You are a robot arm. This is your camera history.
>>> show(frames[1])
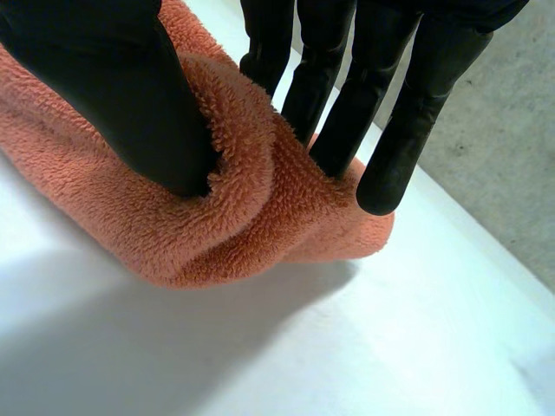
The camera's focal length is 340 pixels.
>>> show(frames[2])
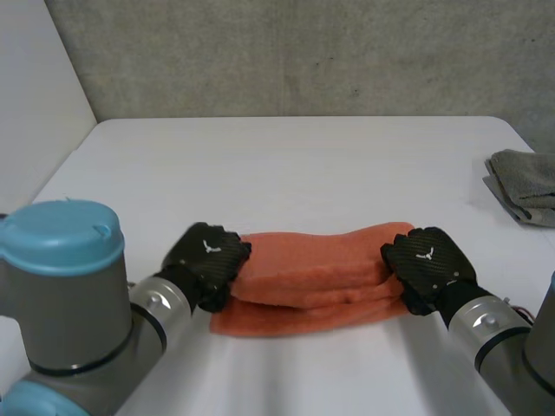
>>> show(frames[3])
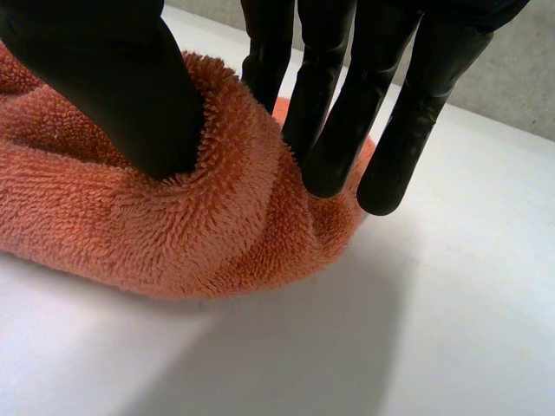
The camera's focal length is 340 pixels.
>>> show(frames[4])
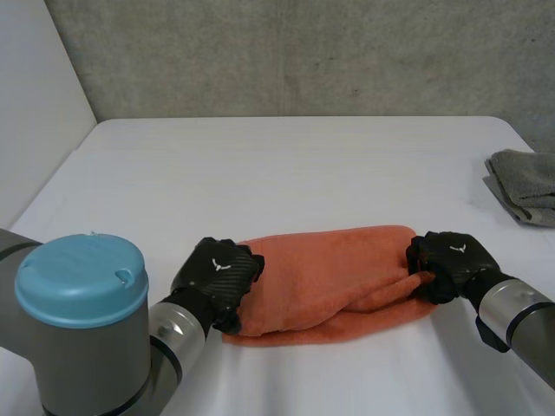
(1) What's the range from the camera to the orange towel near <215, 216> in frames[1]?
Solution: 10.6 cm.
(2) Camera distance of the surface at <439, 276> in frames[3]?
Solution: 18.0 cm.
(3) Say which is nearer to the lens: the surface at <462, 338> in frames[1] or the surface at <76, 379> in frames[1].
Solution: The surface at <76, 379> in frames[1].
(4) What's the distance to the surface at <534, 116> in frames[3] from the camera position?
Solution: 56.7 cm.
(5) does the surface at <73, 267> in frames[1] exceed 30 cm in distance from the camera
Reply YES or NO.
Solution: NO.
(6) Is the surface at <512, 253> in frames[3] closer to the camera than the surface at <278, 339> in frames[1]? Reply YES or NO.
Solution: NO.
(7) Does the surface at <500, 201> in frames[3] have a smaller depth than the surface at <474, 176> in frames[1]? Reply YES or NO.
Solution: YES.
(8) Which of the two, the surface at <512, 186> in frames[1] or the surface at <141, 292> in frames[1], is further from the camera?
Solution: The surface at <512, 186> in frames[1].
